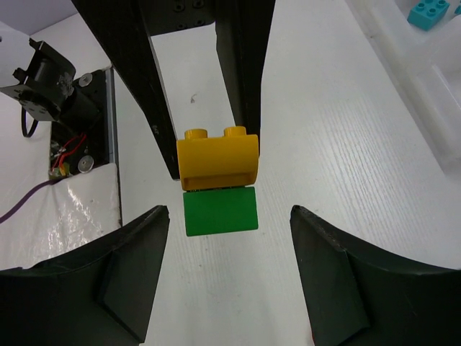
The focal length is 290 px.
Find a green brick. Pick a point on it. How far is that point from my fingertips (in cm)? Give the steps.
Where the fingertips would meet: pixel (228, 211), depth ~ 14.9 cm
Green brick: pixel (213, 212), depth ~ 12.1 cm
Ahead = object depth - fingertip depth = 12.1 - 14.9 = -2.8 cm
Right of the fingertips ~ -0.6 cm
Down from the fingertips ~ -0.4 cm
Distance = sqrt(ahead**2 + right**2 + down**2) = sqrt((-2.8)**2 + (-0.6)**2 + (-0.4)**2) = 2.9 cm
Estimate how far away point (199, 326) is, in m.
0.329
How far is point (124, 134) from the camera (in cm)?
46.2
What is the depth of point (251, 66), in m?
0.114
